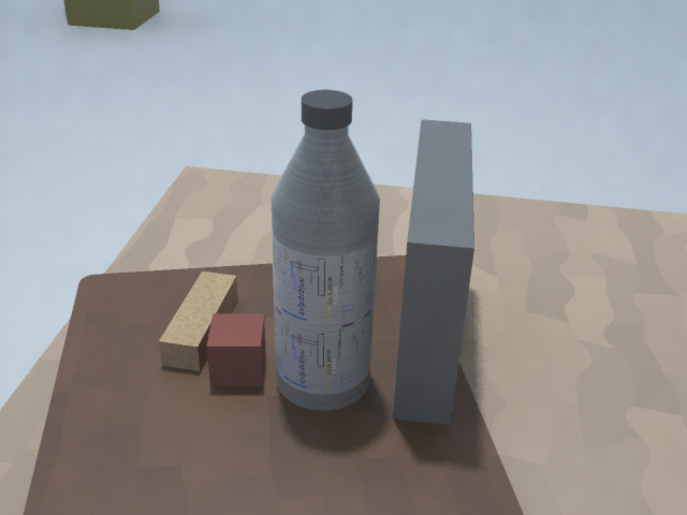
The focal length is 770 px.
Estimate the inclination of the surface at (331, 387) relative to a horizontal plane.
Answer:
Around 90 deg.
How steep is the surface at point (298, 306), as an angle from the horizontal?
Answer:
Around 90 deg.
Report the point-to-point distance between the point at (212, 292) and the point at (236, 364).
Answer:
Around 8.8 cm.
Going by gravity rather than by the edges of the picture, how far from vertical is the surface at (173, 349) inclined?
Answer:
Around 1 deg.
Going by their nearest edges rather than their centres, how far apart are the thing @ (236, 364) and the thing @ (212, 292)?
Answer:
Around 0.5 cm.
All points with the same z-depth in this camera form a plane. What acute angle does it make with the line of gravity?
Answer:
Around 33 deg.
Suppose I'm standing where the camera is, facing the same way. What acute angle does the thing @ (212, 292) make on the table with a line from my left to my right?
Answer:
Around 79 deg.
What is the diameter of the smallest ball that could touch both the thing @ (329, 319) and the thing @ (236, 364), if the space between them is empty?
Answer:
Around 0.9 cm.
